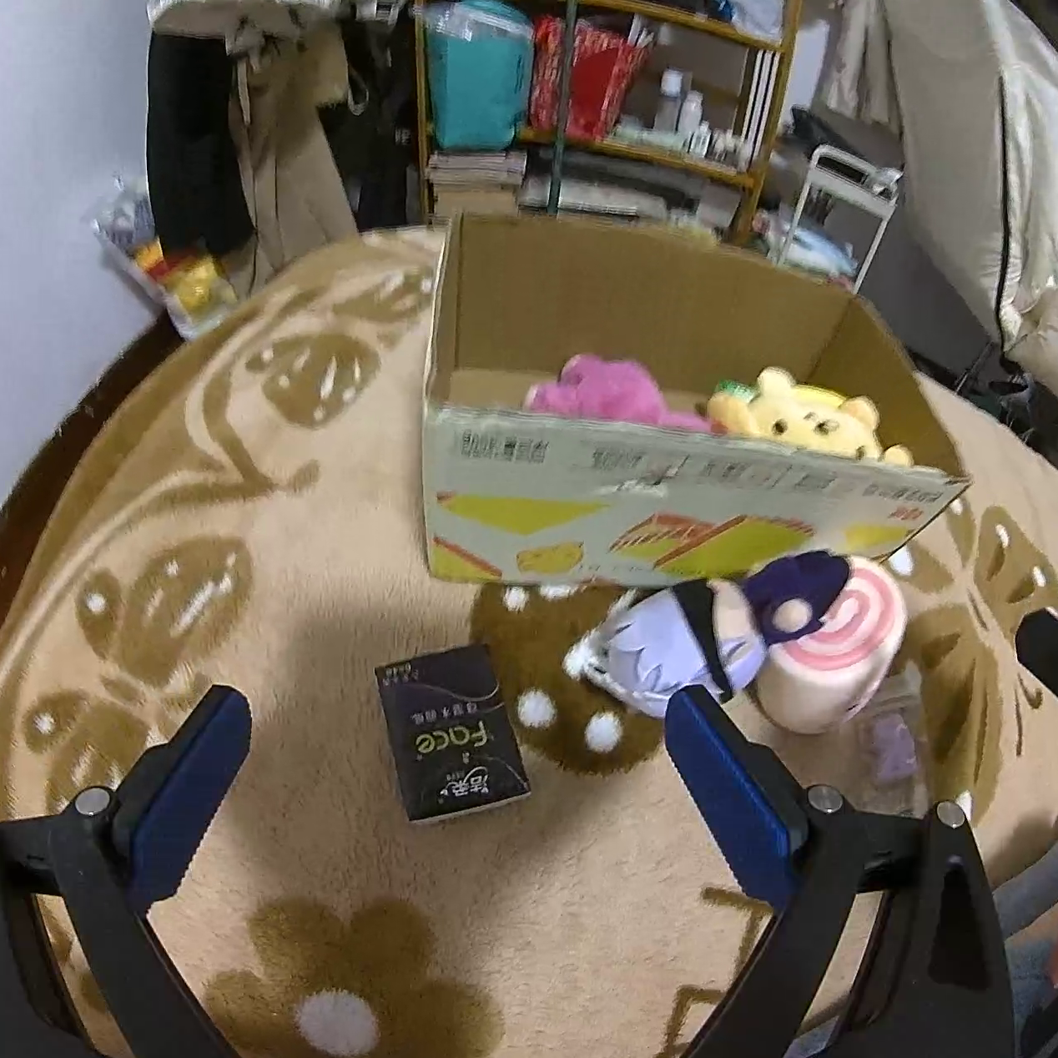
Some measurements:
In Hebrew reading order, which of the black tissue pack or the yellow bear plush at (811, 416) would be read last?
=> the black tissue pack
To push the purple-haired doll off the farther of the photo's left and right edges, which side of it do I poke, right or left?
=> right
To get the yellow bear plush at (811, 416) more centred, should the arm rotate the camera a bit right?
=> yes
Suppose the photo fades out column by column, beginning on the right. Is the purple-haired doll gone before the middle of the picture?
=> yes
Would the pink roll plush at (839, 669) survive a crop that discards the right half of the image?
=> no
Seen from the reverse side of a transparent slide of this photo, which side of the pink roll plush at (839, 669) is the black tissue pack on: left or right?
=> right
